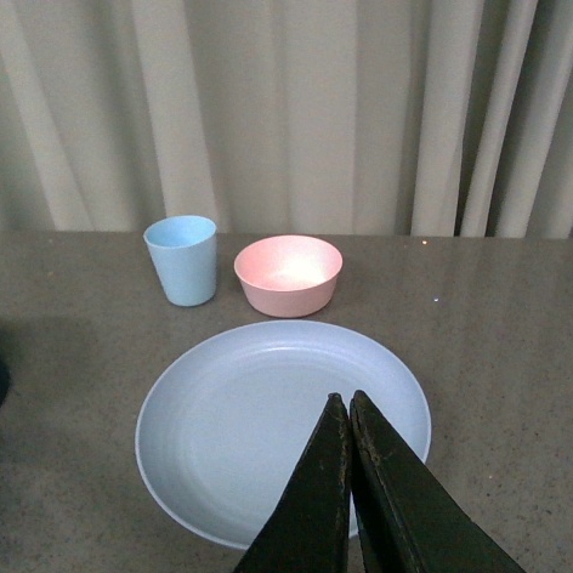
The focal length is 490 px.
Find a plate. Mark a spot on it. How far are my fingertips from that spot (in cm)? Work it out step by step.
Where the fingertips would meet: pixel (345, 405), depth ≈ 10.0 cm
Plate: pixel (227, 419), depth ≈ 39.9 cm
Forward = object depth - fingertip depth = 39.9 - 10.0 = 29.9 cm
Right of the fingertips ≈ -7.4 cm
Down from the fingertips ≈ 7.9 cm
Total distance = √(forward² + right² + down²) = √(29.9² + (-7.4)² + 7.9²) = 31.8 cm
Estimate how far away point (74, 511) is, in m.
0.339
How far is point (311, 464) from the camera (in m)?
0.076
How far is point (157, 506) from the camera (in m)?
0.341
